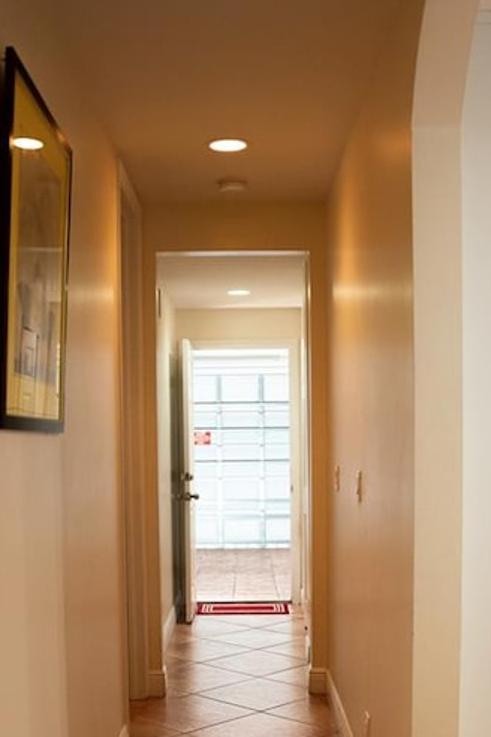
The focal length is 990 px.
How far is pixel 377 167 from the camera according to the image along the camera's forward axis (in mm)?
3256

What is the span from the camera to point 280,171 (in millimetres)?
4626

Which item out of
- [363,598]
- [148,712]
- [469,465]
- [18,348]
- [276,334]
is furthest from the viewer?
[276,334]

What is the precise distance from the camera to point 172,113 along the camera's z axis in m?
3.76

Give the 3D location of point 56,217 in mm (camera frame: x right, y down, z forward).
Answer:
(-489, -381, 2626)

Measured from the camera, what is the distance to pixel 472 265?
274cm

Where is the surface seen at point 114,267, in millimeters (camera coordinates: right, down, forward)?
(-536, -404, 4137)

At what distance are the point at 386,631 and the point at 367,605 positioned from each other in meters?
0.46

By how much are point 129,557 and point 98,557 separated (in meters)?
1.61

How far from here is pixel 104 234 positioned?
388cm

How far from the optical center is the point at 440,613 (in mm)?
2575

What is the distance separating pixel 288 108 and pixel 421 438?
160 centimetres

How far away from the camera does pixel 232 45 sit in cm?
311

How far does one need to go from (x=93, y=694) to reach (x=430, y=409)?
5.04 ft

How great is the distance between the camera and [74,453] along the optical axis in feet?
10.0

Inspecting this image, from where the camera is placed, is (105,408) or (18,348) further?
(105,408)

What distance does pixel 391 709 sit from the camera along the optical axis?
292 centimetres

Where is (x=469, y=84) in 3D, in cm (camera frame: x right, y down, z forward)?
(60, -75, 280)

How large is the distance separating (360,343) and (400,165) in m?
1.07

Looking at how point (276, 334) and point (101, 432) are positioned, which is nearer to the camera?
point (101, 432)

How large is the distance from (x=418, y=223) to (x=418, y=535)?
805mm

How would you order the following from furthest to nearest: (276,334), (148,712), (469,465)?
(276,334) → (148,712) → (469,465)

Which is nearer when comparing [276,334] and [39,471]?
[39,471]
